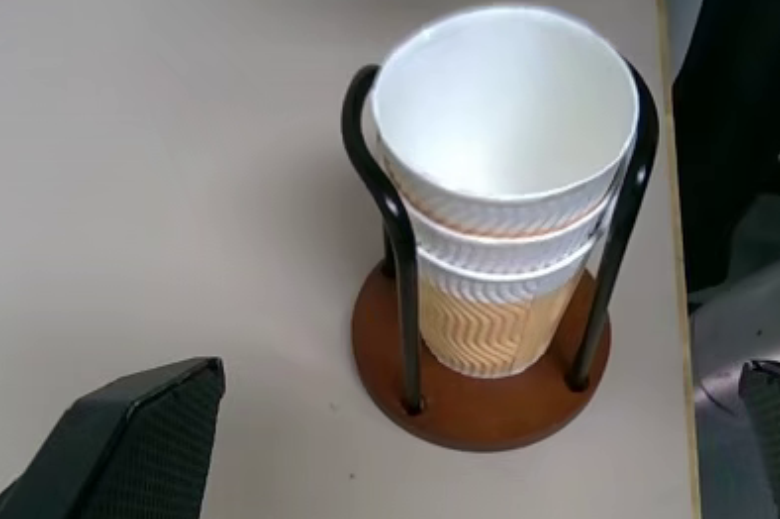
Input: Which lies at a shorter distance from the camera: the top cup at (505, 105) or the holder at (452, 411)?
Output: That's the top cup.
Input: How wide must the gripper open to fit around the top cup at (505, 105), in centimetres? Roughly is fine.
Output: 7 centimetres
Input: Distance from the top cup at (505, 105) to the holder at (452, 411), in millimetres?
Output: Close to 119 millimetres.
